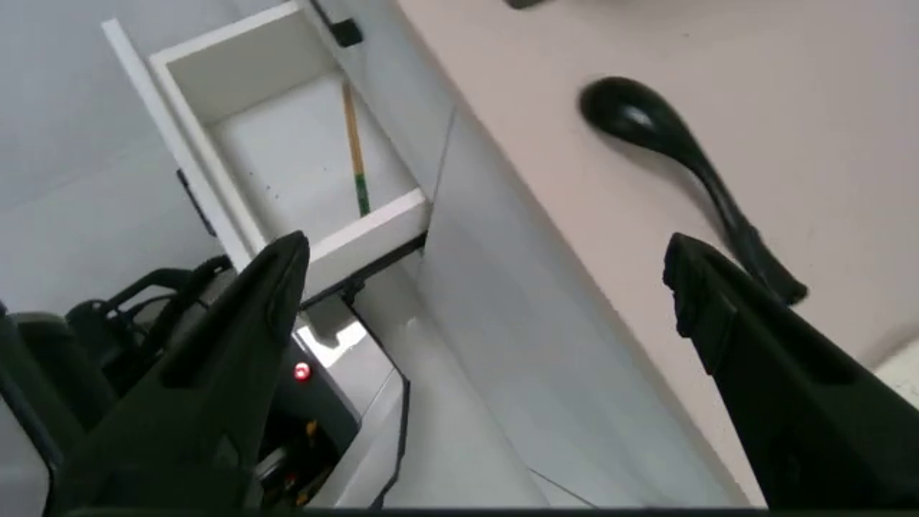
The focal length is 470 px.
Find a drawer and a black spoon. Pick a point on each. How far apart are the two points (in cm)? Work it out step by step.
Drawer: pixel (240, 94), depth ≈ 66.3 cm
Black spoon: pixel (623, 108), depth ≈ 25.6 cm
Difference across the image ≈ 42.9 cm
Depth difference = 66.3 − 25.6 = 40.7 cm
Total distance = √(difference across the image² + depth difference²) = √(42.9² + 40.7²) = 59.1 cm
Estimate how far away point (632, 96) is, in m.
0.256
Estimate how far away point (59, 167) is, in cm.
103.6
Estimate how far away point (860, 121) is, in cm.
30.5
